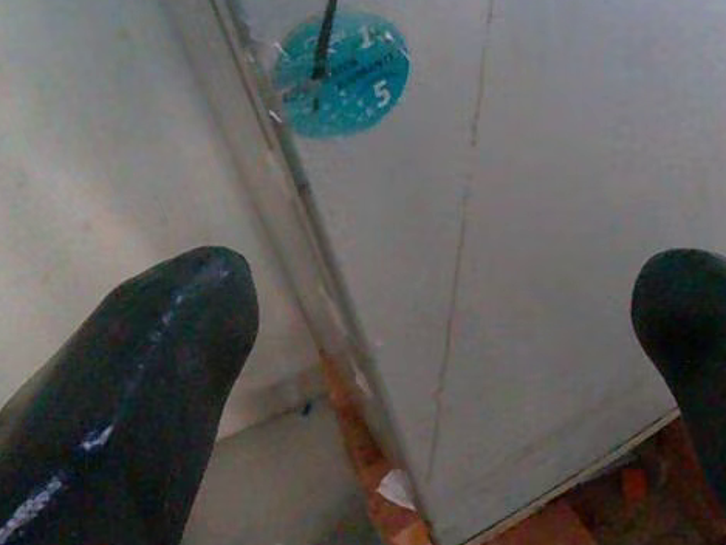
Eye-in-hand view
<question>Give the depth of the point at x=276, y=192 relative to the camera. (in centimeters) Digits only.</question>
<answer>39.4</answer>
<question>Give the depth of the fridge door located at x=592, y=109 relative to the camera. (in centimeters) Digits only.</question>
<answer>42.1</answer>
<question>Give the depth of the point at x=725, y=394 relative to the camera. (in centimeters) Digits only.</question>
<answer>7.9</answer>
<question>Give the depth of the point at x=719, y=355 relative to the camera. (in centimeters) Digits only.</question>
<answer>8.0</answer>
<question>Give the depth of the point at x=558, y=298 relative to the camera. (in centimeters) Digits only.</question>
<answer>50.4</answer>
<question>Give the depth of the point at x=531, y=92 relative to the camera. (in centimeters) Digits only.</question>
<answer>39.5</answer>
